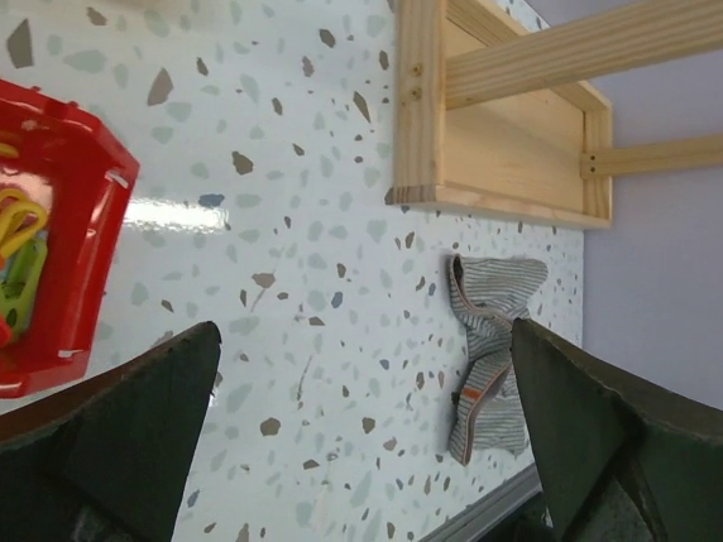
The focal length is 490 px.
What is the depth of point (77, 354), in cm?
24.2
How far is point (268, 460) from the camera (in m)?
0.379
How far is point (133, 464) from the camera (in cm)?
9.5
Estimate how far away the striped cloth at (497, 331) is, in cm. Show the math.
Physical size ~ 24.9 cm
Endpoints: (497, 260), (497, 446)
Size in the image = 446 - 260 = 186 px
Depth = focal length * physical size / size in the image = 490 * 24.9 / 186 = 65.6 cm
